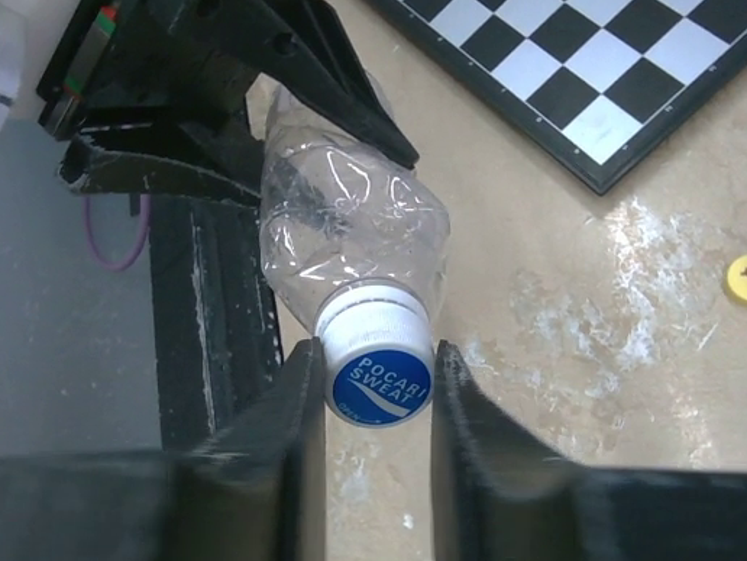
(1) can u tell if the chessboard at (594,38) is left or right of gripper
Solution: Right.
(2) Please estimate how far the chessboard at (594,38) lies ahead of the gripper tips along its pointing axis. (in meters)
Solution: Approx. 0.291 meters.
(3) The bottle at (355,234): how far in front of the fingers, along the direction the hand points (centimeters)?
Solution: Approx. 4.1 centimeters.
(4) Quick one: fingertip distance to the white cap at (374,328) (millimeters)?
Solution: Approx. 14 millimeters.
